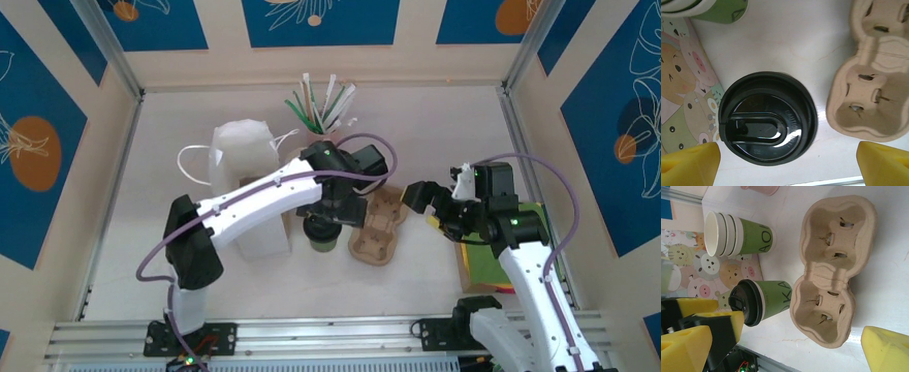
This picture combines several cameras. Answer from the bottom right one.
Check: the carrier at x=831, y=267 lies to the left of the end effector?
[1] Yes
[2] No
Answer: [2]
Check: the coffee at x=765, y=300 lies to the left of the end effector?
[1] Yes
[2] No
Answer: [1]
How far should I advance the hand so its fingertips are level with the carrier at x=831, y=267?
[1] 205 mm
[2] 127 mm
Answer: [2]
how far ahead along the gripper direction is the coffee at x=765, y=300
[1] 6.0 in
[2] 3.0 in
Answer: [1]
